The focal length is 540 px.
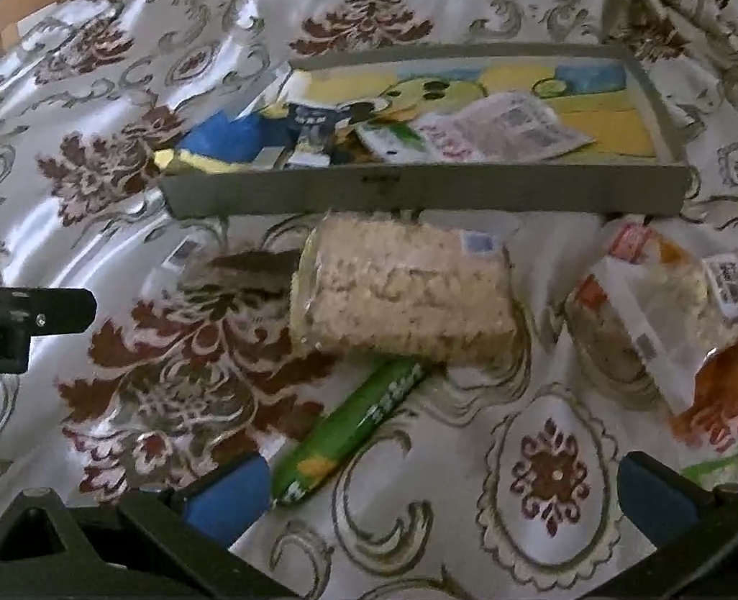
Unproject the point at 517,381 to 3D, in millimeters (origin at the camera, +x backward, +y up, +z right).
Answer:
(-237, -37, 67)

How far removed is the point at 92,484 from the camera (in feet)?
0.687

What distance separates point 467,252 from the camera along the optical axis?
27.1 cm

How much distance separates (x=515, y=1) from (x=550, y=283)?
465 mm

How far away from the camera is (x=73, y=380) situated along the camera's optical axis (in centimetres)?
26.5

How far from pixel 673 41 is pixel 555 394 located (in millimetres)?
494

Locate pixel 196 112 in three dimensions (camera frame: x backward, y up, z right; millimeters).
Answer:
(-487, 182, -173)

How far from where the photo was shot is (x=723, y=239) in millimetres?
273

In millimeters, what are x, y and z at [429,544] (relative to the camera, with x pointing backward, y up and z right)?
(-185, -91, 21)

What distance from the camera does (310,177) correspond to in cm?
33.1

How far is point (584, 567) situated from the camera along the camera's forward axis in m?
0.160

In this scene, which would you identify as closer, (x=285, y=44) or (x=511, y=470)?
(x=511, y=470)

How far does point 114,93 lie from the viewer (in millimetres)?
522

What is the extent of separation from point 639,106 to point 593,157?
99 mm

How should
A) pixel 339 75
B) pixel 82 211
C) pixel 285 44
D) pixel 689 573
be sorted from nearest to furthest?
pixel 689 573 → pixel 82 211 → pixel 339 75 → pixel 285 44

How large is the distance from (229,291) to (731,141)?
1.241 feet

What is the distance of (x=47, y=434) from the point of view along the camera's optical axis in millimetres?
236

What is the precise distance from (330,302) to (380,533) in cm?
10.5

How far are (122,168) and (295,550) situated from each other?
35.8 cm

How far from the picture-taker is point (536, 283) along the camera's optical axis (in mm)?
280

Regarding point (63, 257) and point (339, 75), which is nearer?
point (63, 257)

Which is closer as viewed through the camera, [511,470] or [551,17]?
[511,470]

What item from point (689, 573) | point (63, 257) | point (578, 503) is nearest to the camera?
point (689, 573)
